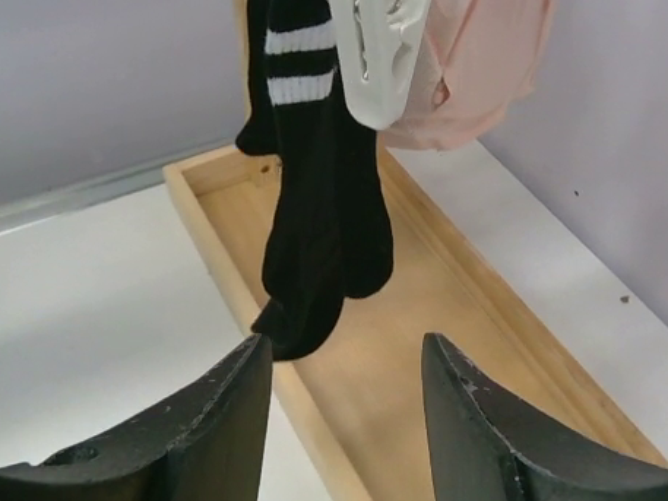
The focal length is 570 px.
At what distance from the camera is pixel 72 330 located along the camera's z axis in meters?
0.553

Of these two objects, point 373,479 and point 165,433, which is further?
point 373,479

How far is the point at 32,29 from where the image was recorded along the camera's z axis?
608 mm

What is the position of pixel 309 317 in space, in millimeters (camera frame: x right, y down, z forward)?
(-12, 33, 279)

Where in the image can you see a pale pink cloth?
(493, 32)

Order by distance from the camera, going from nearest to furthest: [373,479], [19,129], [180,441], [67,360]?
[180,441], [373,479], [67,360], [19,129]

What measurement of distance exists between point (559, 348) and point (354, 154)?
0.359 meters

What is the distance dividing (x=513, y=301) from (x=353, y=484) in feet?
0.750

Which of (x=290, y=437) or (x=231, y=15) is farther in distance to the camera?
(x=231, y=15)

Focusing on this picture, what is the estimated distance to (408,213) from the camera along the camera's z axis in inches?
25.11

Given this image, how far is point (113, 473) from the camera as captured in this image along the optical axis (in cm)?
6.2

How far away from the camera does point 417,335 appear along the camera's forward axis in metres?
0.553

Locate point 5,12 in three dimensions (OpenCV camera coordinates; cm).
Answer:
(-32.6, -23.6, 58.7)

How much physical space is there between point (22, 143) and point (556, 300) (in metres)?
0.628

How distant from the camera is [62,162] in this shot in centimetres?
72.0

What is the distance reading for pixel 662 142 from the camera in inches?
20.67

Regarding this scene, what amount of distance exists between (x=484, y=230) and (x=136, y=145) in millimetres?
452

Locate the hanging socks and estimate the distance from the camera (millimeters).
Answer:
(325, 193), 228 millimeters

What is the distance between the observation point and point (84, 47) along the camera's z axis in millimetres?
643

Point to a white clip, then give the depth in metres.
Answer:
(383,2), 0.133 metres
